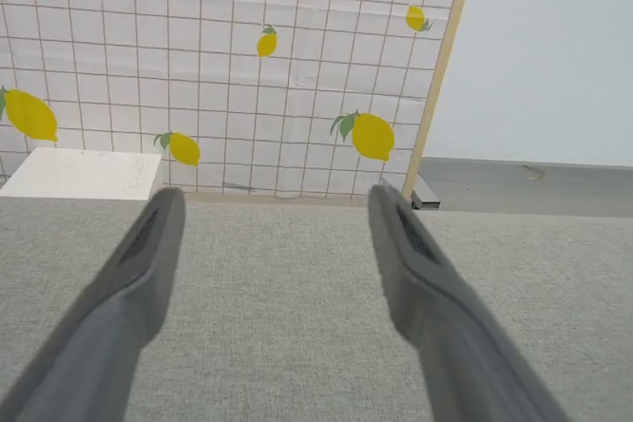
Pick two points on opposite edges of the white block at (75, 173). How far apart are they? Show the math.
True size ≈ 22.6 cm
Endpoints: (15, 171), (155, 176)
Size in the image = sqrt((155 - 15)^2 + (176 - 171)^2) = 140 px
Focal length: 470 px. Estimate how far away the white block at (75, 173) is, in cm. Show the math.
Depth = focal length * true size / size in the image = 470 * 22.6 / 140 = 75.9 cm
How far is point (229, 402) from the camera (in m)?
0.193
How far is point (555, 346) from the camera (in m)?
0.228
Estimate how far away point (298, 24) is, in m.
0.743
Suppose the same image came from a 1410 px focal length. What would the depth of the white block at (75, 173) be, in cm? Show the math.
Depth = focal length * true size / size in the image = 1410 * 22.6 / 140 = 227.6 cm
